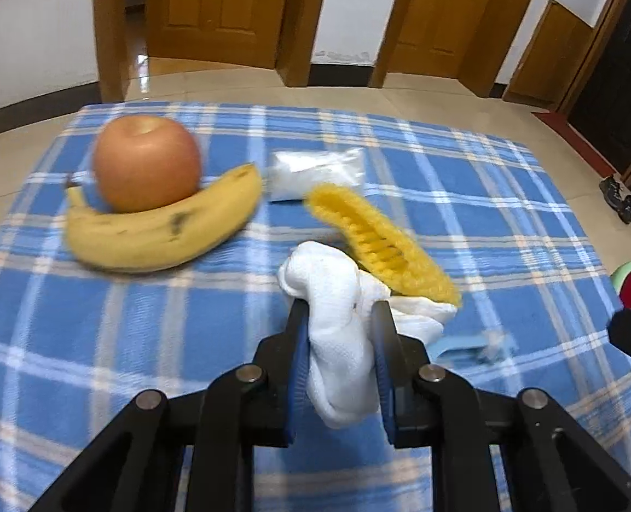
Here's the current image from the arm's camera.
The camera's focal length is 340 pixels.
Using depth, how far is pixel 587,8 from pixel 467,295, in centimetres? 285.6
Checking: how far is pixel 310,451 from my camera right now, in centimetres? 14.3
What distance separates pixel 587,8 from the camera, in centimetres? 133.3
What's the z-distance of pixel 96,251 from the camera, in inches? 6.3
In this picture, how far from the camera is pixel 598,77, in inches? 67.1
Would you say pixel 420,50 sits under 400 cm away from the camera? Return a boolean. True
